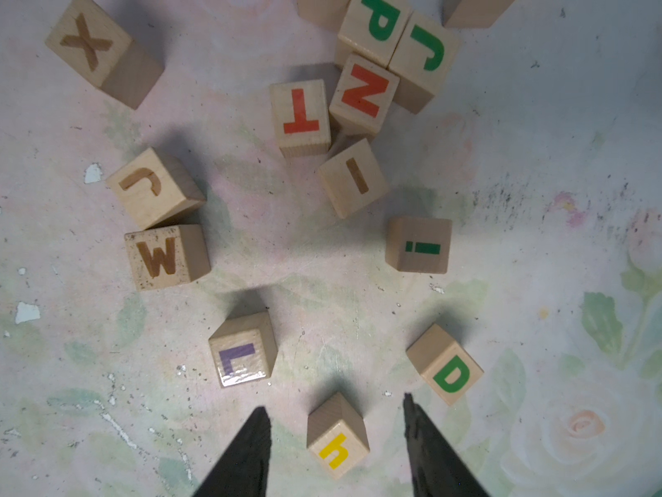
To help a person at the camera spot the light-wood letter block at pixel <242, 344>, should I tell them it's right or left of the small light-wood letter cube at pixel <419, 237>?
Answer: left
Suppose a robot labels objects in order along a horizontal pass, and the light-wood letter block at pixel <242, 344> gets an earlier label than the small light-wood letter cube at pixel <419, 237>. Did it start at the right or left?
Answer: left
